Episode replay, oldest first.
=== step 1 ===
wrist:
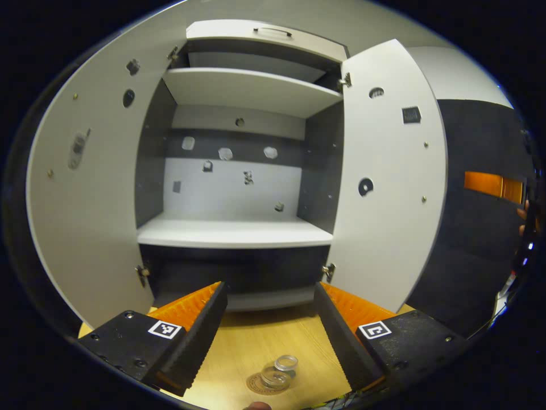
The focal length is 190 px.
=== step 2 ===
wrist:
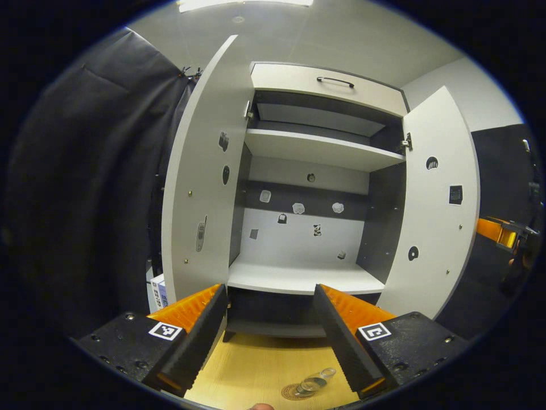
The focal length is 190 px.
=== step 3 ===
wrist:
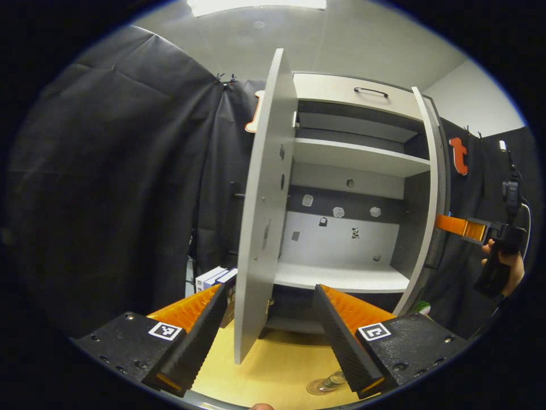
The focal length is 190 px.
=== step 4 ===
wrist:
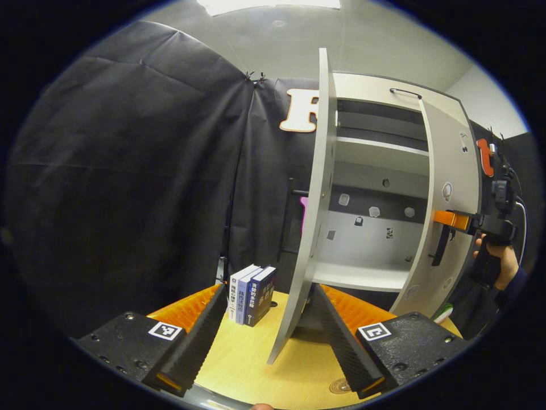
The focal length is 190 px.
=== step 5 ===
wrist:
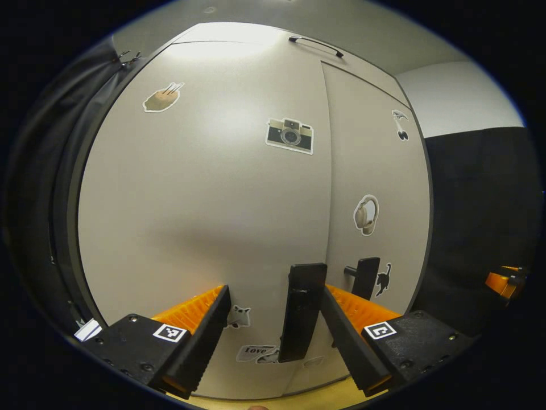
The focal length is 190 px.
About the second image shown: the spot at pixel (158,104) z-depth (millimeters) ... 552
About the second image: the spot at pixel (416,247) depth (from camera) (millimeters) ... 318
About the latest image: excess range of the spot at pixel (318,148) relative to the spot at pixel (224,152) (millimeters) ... 24
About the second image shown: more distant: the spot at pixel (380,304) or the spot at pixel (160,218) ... spot at pixel (160,218)
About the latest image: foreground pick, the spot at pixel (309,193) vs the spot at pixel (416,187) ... spot at pixel (309,193)
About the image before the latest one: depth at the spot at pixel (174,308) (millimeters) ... 88
